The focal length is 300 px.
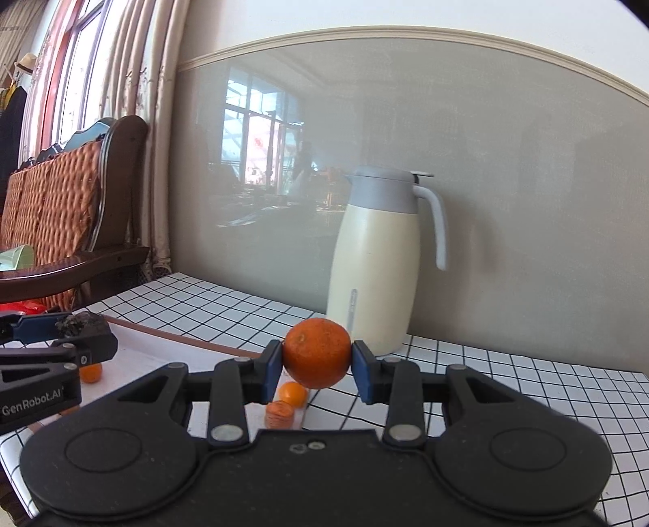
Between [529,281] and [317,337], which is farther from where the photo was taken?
[529,281]

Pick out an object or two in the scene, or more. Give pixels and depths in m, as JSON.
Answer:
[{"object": "round orange", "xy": [316, 352], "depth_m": 0.135}]

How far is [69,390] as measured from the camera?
0.314 ft

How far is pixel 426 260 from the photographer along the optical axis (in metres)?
0.52

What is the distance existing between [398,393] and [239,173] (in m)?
0.64

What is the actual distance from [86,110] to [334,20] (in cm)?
137.2

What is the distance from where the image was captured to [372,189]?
1.299ft

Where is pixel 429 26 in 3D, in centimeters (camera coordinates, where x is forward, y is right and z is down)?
(39.5, 20.9, -46.5)

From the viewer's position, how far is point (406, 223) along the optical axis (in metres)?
0.40

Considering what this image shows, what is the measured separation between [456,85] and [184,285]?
2.266ft

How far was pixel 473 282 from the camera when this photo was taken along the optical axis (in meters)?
0.49

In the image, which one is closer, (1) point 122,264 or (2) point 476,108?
(2) point 476,108

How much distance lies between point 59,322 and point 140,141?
670 mm

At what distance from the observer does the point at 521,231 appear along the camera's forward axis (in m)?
0.44

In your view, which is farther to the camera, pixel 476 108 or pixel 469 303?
pixel 469 303

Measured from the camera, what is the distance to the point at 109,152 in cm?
55.1

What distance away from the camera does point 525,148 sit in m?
0.40

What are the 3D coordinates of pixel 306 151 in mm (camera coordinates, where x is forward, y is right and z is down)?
(558, -22, -242)
